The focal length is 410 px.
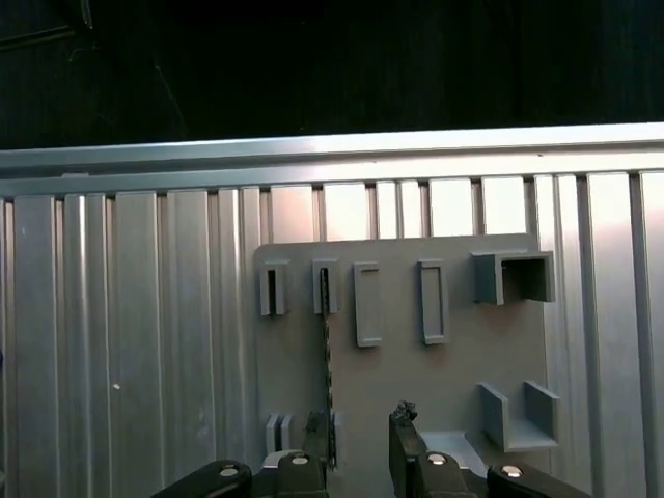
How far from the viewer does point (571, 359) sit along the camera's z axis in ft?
0.99

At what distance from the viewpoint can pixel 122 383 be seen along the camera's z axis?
1.007 feet

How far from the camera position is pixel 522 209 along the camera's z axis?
1.006 ft

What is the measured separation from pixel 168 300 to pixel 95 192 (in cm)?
10.1

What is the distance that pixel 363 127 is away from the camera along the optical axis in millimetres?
1127

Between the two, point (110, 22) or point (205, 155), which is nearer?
point (205, 155)

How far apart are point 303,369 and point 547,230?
0.21m

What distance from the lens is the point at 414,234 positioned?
0.31 meters

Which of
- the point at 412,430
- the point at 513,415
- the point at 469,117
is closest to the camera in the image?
the point at 412,430

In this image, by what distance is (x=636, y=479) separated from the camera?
29.9 cm

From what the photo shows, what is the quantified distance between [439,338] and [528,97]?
3.565 ft

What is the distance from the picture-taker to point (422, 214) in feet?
1.01

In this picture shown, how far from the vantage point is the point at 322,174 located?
310 mm

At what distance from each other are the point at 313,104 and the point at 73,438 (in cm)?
100.3

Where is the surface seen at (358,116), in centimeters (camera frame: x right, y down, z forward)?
(7.7, -37.9, 112.8)

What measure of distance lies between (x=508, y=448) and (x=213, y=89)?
1.14 meters

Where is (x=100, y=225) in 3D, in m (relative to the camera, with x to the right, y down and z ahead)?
(-0.176, -0.022, 0.312)

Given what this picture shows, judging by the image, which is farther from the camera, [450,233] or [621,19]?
[621,19]

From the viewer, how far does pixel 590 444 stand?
30.0 centimetres

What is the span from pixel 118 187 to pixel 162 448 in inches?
7.89

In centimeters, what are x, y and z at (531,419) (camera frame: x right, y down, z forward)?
(14.1, 11.5, 28.5)

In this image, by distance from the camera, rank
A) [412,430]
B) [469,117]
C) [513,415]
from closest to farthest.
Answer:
1. [412,430]
2. [513,415]
3. [469,117]

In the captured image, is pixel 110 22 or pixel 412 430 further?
pixel 110 22
